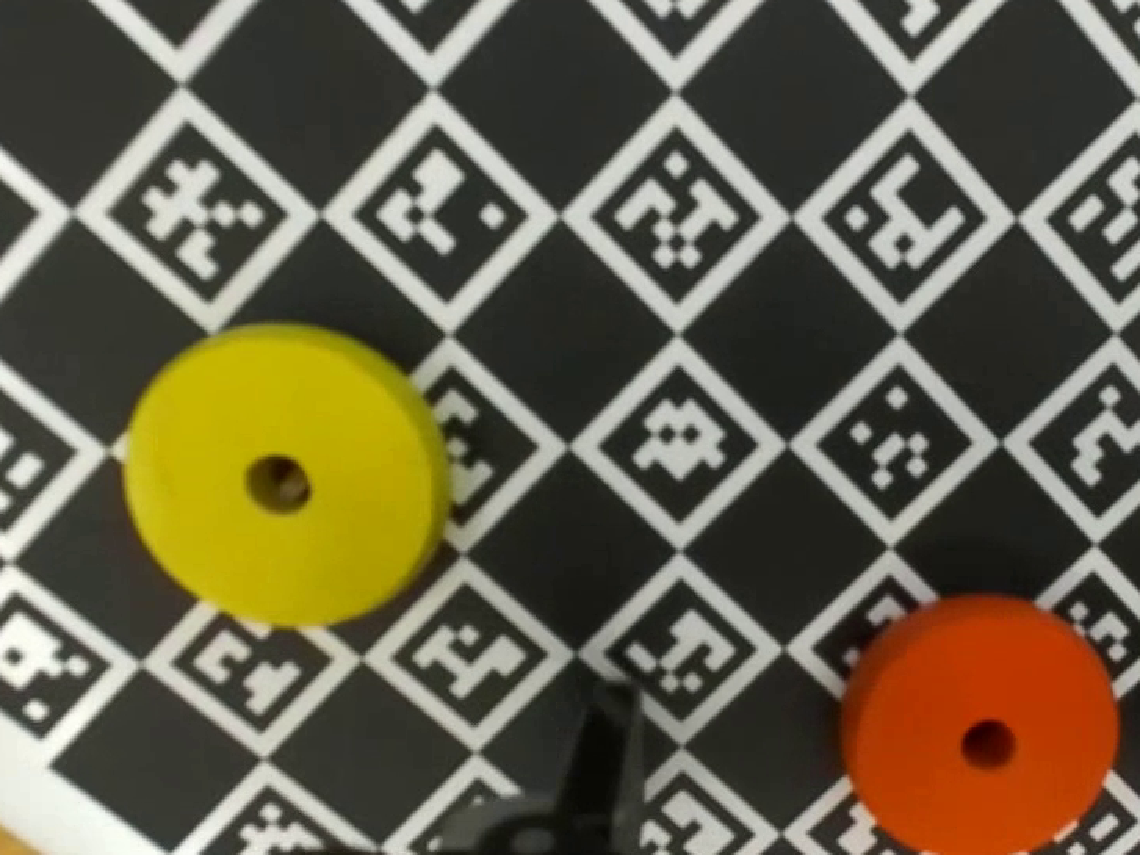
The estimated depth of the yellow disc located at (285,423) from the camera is 5 inches.
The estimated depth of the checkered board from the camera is 6 inches.
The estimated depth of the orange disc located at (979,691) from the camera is 6 inches.
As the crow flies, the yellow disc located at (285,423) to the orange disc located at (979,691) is 4 inches.
